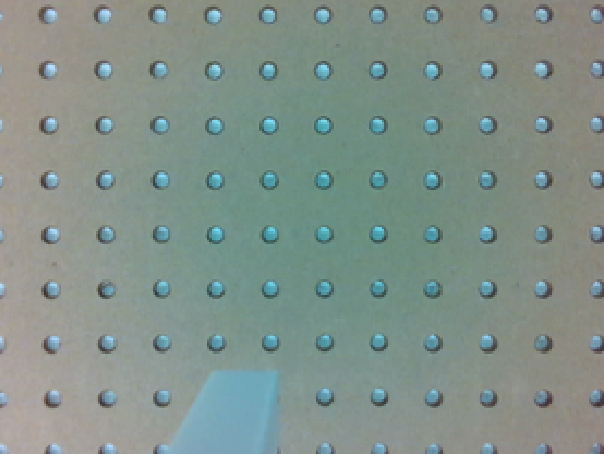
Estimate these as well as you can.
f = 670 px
1. Could you estimate how far the surface at <90, 180> is from the camera?
Estimated at 313 millimeters.
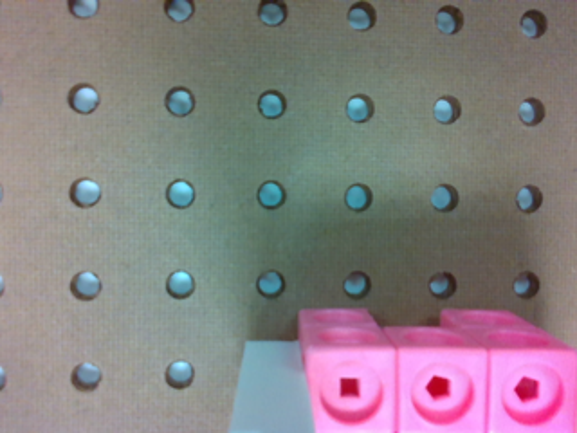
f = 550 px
2. Could you estimate how far the surface at <267, 73> is from the camera?
Estimated at 155 millimeters.
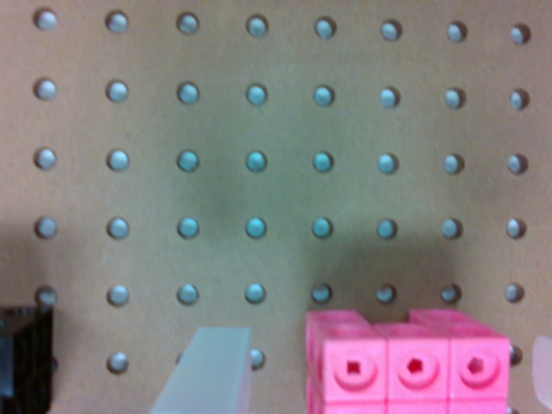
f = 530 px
3. Could you estimate how far the surface at <435, 161> is from the camera?
Estimated at 204 millimeters.
